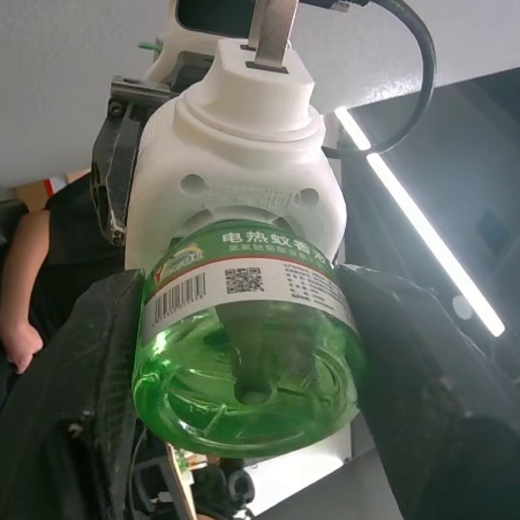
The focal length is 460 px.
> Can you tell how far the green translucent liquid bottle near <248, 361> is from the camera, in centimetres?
7.5
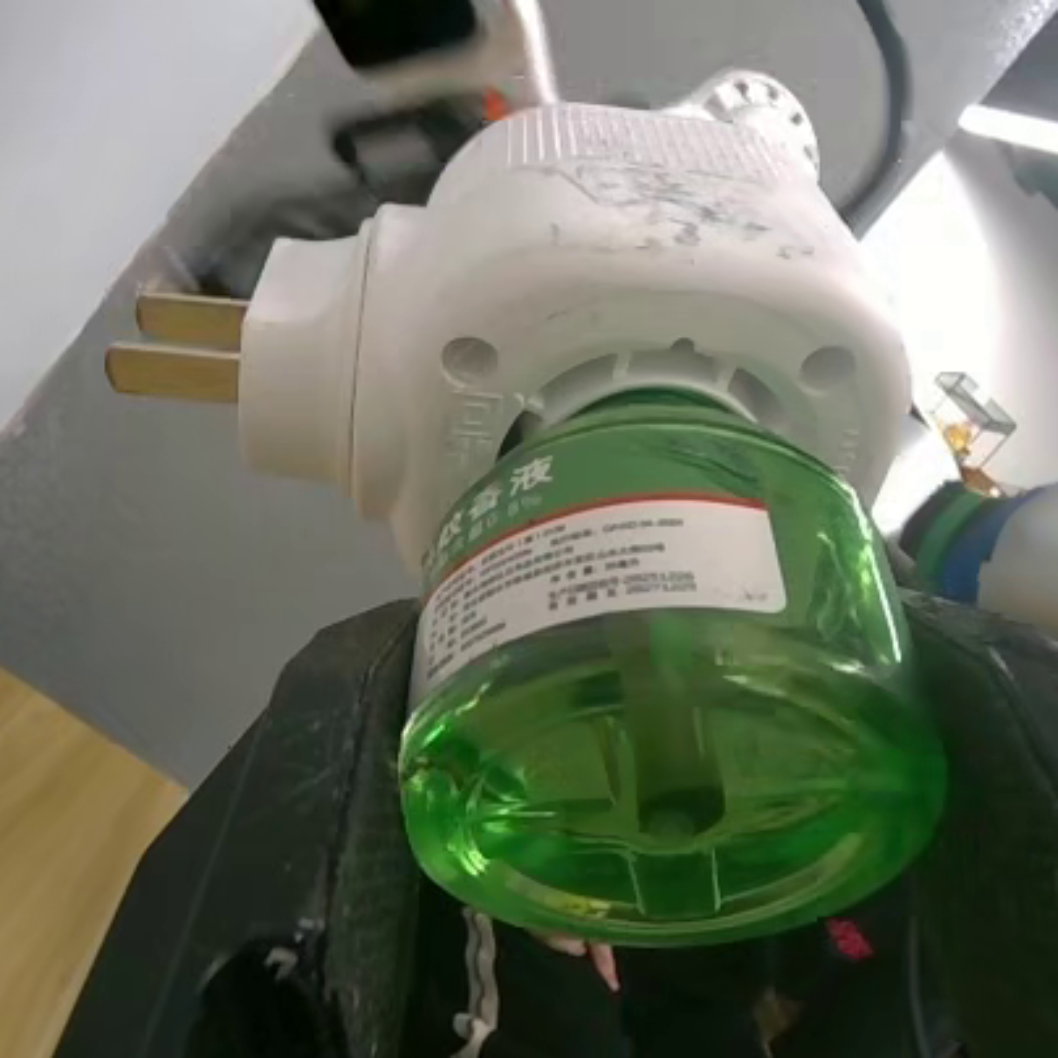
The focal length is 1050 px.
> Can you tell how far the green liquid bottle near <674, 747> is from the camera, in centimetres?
7.4
